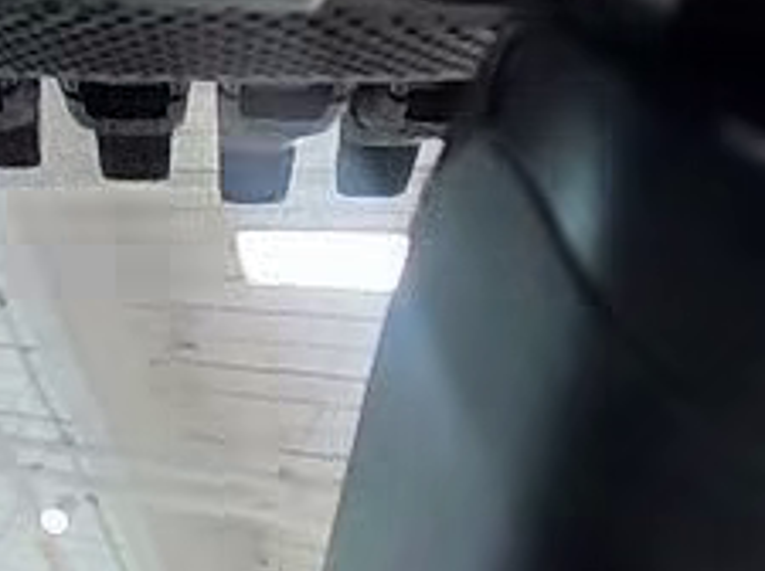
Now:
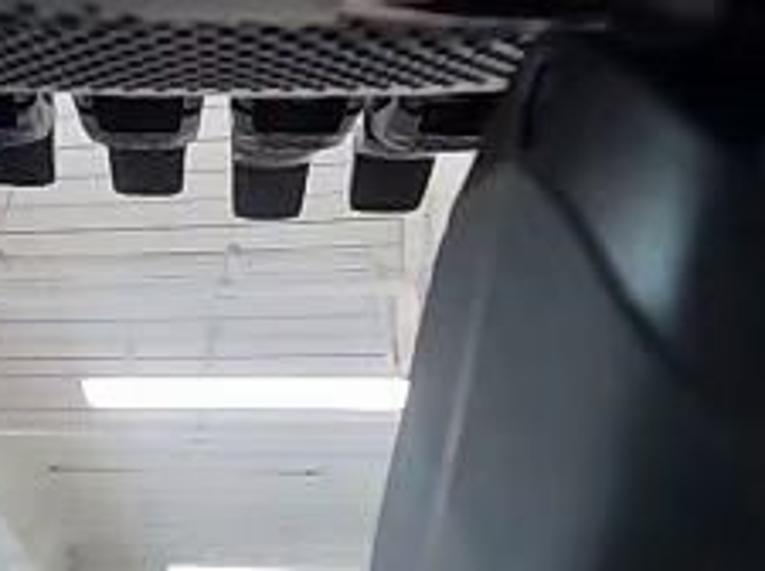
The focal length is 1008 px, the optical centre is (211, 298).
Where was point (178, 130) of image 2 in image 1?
on the gripper
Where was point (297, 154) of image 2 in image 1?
on the gripper
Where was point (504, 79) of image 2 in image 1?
on the gripper
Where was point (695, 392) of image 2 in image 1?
on the gripper
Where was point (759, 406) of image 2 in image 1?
on the gripper
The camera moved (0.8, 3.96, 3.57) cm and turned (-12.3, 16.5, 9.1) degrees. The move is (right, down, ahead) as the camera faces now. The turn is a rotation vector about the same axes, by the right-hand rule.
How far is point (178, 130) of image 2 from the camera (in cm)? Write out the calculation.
Match in image 1: it moves with the camera, so can't triangulate
Depth by eye ~ 12.3 cm
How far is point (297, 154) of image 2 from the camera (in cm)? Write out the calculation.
Match in image 1: it moves with the camera, so can't triangulate
Depth by eye ~ 12.1 cm
